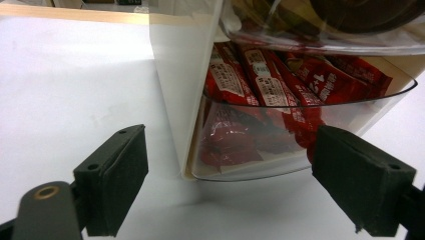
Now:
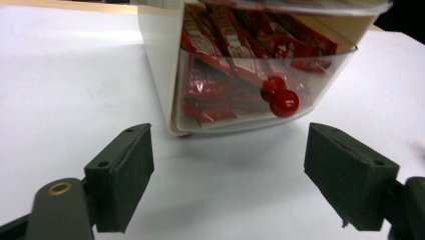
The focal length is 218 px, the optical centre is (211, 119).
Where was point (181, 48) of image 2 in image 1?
[204, 93]
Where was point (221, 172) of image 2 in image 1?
[241, 223]
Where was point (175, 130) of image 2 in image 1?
[190, 176]
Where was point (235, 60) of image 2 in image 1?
[265, 97]
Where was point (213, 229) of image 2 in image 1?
out of view
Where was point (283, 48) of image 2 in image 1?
[320, 78]
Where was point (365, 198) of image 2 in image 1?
on the gripper
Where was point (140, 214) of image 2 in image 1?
out of view
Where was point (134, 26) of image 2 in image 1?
[145, 38]
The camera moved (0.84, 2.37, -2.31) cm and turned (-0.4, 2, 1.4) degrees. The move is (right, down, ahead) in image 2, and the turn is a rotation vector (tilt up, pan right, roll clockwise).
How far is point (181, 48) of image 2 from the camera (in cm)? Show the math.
Same point in image 1: (204, 93)
Lens distortion: small
Without the rotation = (204, 93) rotated by (0.4, -2, -1.4) degrees = (196, 92)
Disparity in y = 92 - 48 = 44 px
Pixels from centre = 92 - 119 = -27 px
Depth = (focal length × move down - pixels from centre × move ahead) / disparity = (218 × 2.37 - (-27) × (-2.31)) / 44 = (516.66 - 62.37) / 44 = 454.29 / 44 = 10.3 cm
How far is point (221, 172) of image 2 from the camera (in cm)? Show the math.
Same point in image 1: (241, 223)
Lens distortion: small
Without the rotation = (241, 223) rotated by (0.4, -2, -1.4) degrees = (236, 220)
Disparity in y = 220 - 172 = 48 px
Pixels from centre = 220 - 119 = 101 px
Depth = (focal length × move down - pixels from centre × move ahead) / disparity = (218 × 2.37 - 101 × (-2.31)) / 48 = (516.66 - (-233.31)) / 48 = 749.97 / 48 = 15.6 cm
